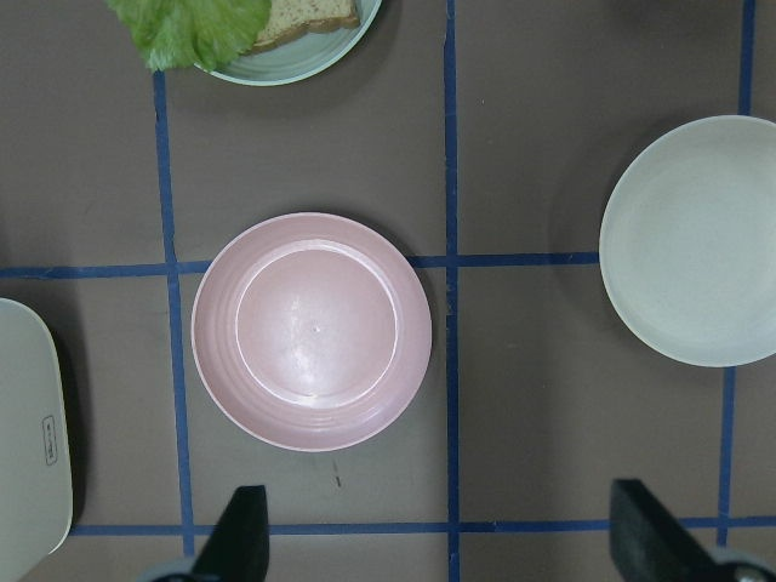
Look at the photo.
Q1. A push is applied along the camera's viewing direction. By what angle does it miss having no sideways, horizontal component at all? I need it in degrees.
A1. 6 degrees

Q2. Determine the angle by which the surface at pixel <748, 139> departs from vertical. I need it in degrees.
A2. 57 degrees

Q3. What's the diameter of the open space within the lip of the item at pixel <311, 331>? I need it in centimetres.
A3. 18.5 cm

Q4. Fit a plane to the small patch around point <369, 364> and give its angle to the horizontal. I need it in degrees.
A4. 4 degrees

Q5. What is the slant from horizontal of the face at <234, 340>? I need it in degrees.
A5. 21 degrees

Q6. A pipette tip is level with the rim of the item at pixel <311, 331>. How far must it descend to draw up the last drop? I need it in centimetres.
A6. 1.7 cm

